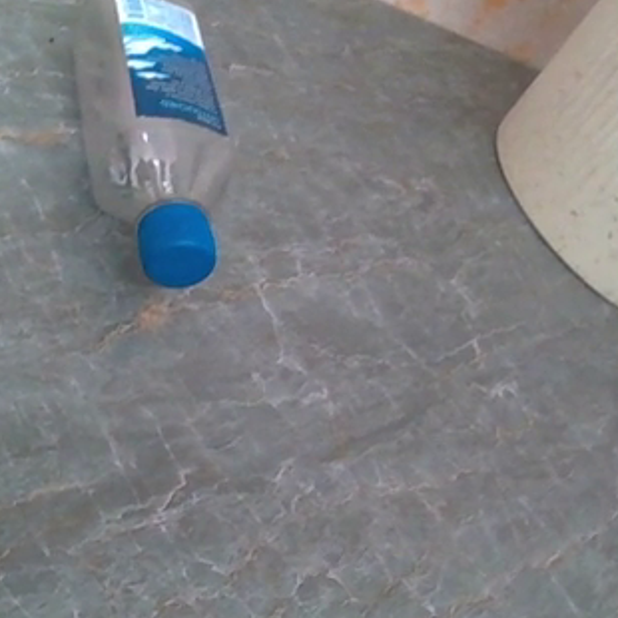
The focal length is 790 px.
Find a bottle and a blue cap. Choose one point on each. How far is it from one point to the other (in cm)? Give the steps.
Bottle: at (154, 130), depth ~ 30.9 cm
Blue cap: at (176, 236), depth ~ 30.1 cm
Offset in the image plane ~ 4.5 cm
Depth offset = 30.9 - 30.1 = 0.8 cm
Straight-line distance = sqrt(offset in the image plane**2 + depth offset**2) = sqrt(4.5**2 + 0.8**2) = 4.6 cm
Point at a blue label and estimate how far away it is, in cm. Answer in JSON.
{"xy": [172, 76], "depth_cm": 32.8}
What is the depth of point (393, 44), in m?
0.601
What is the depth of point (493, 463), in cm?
39.6
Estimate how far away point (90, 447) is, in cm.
28.0
